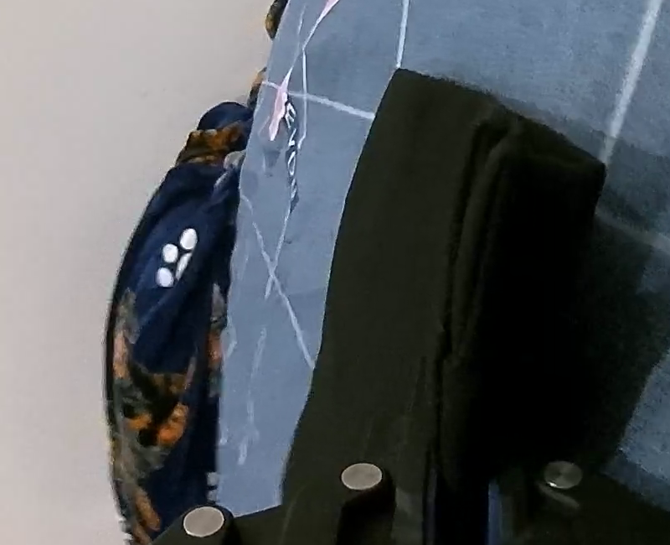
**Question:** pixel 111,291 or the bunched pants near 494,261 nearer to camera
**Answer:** Pretty sure it's the bunched pants near 494,261.

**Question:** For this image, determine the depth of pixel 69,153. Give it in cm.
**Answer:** I'd estimate 63 cm.

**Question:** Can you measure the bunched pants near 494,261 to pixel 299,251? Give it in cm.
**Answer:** They're about 23 cm apart.

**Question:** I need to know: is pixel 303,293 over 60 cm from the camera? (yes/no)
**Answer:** no

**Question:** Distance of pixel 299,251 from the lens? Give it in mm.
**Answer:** Estimated at 313 mm.

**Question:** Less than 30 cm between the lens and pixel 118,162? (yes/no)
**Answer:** no

